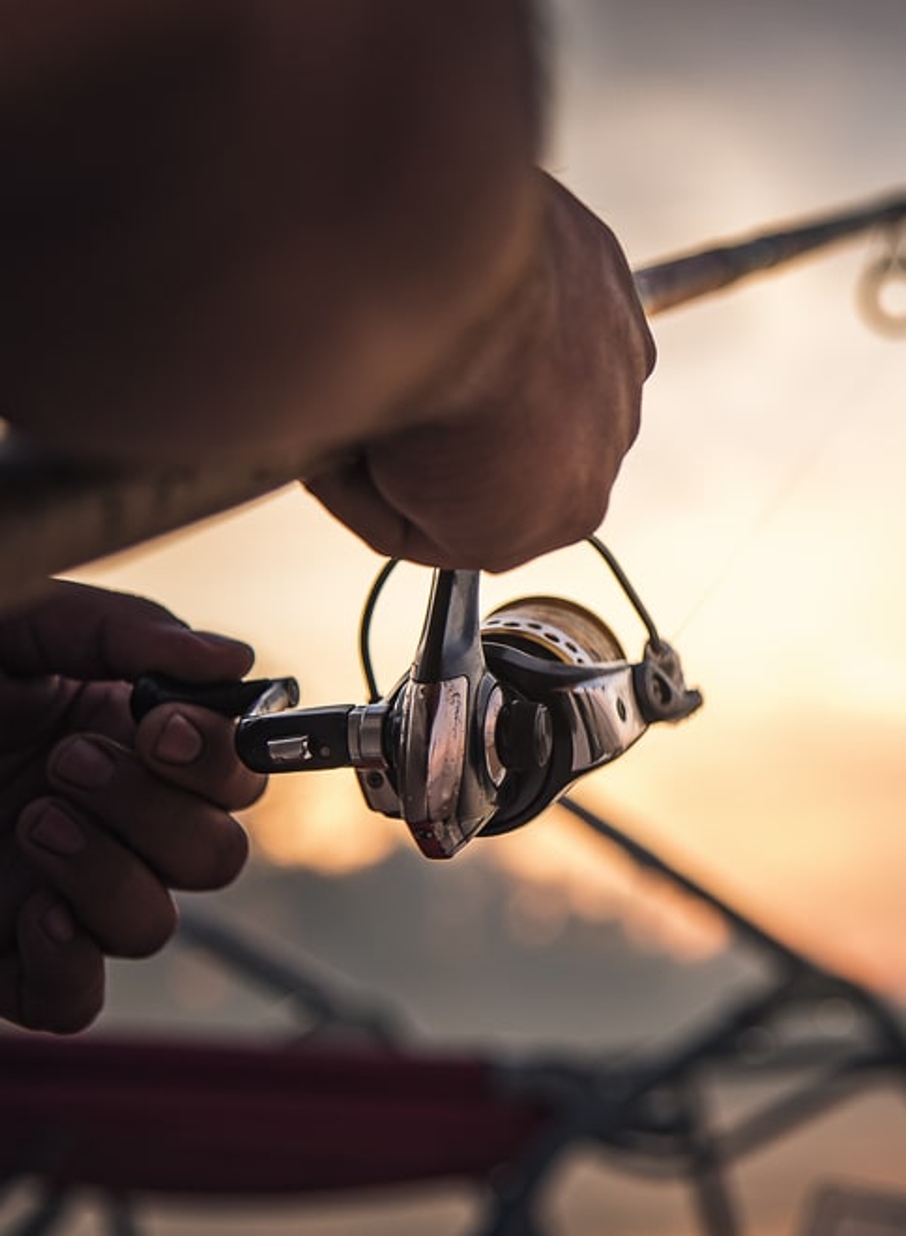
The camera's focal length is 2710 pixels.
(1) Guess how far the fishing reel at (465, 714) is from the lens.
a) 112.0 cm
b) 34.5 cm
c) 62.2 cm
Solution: c
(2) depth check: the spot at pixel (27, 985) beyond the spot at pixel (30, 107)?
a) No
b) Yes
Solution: b
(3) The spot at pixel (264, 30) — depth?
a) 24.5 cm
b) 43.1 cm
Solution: b
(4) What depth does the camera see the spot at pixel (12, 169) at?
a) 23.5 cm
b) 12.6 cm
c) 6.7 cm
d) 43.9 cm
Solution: d
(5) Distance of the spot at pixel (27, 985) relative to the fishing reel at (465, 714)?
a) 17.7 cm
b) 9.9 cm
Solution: a
